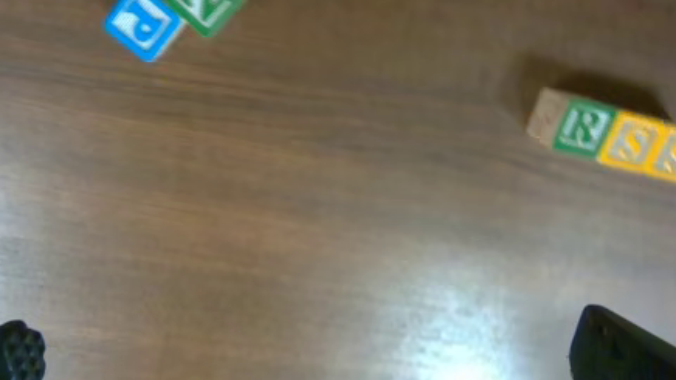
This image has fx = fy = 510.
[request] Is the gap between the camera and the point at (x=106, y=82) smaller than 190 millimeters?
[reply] no
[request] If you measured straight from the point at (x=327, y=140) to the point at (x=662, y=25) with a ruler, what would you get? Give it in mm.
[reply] roughly 209 millimeters
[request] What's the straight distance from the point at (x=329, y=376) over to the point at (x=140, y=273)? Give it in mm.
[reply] roughly 160 millimeters
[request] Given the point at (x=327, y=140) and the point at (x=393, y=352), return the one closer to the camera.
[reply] the point at (x=327, y=140)
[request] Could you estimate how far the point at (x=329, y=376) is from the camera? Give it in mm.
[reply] roughly 386 millimeters
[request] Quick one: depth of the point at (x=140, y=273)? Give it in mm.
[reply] roughly 334 millimeters
